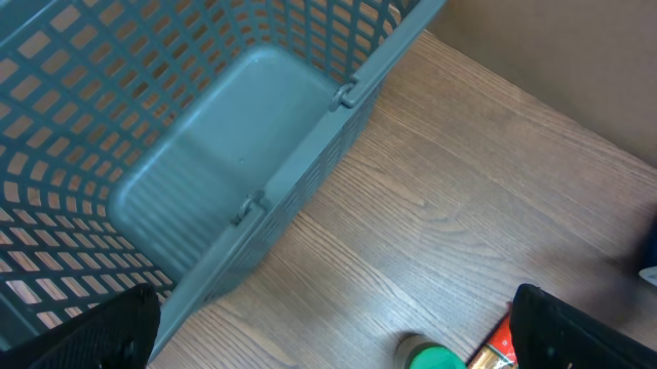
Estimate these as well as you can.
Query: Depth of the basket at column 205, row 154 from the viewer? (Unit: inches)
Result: Looking through the camera, the basket at column 205, row 154 is about 19.9 in away.
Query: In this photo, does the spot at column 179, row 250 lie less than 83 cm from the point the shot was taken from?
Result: yep
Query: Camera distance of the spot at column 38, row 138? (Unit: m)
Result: From where the picture was taken, the spot at column 38, row 138 is about 0.332 m away.
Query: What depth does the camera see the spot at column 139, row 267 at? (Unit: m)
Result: From the viewpoint of this photo, the spot at column 139, row 267 is 0.416 m away.
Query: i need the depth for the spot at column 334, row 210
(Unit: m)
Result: From where the picture was taken, the spot at column 334, row 210 is about 0.488 m away.
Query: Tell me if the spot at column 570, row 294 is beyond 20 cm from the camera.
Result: yep
